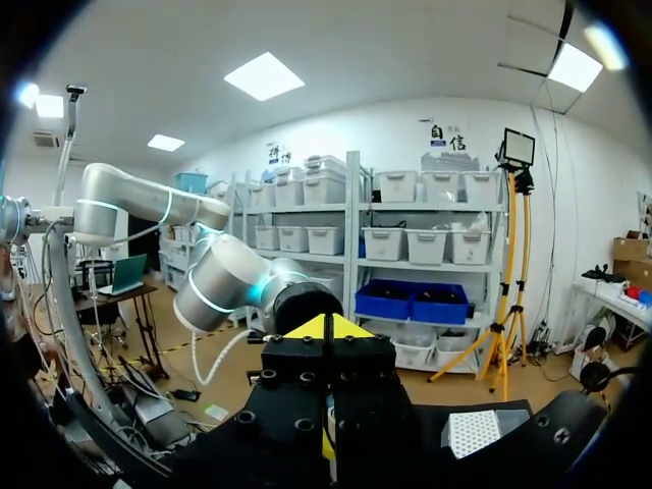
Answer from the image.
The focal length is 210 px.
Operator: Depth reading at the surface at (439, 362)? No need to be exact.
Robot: about 1.3 meters
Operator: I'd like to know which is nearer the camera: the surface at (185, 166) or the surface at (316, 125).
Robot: the surface at (316, 125)
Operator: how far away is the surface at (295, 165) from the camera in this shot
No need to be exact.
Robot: about 2.5 meters
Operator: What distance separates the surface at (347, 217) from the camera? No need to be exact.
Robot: about 1.6 meters
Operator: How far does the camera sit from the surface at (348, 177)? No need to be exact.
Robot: about 1.6 meters
